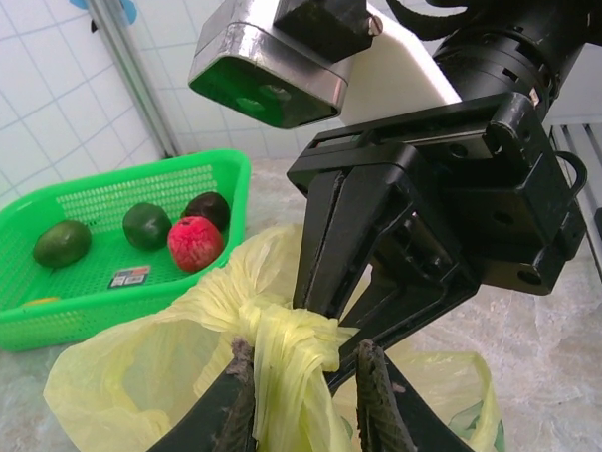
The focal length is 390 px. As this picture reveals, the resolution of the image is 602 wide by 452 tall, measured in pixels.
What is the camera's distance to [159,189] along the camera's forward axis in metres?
0.581

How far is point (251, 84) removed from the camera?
116 mm

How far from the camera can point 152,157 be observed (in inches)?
33.03

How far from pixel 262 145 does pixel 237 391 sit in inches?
29.77

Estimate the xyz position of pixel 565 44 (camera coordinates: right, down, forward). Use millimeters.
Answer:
(108, -74, 158)

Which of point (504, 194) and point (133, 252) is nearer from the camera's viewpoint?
point (504, 194)

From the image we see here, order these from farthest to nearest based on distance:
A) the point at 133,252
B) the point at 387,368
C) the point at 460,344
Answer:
the point at 133,252 > the point at 460,344 > the point at 387,368

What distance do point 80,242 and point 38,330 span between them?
0.579 ft

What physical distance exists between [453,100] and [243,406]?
0.366 feet

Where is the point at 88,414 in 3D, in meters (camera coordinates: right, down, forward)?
(-0.081, 0.072, 0.146)

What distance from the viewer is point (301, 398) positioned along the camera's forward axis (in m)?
0.091

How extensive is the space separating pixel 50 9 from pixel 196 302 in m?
0.701

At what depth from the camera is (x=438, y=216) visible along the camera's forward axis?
0.432ft

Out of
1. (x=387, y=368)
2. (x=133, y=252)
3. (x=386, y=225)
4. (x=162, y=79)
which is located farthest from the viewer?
(x=162, y=79)

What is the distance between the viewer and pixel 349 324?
0.151 metres

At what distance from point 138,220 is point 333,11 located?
1.615 feet

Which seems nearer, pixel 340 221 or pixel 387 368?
pixel 387 368

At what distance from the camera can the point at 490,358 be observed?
1.138ft

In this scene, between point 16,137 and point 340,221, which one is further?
point 16,137

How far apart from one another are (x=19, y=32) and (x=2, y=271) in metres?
0.350

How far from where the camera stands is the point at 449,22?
16.9 centimetres

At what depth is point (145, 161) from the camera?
819mm

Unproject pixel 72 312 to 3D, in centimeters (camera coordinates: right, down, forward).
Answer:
(-23.6, 8.9, 39.8)
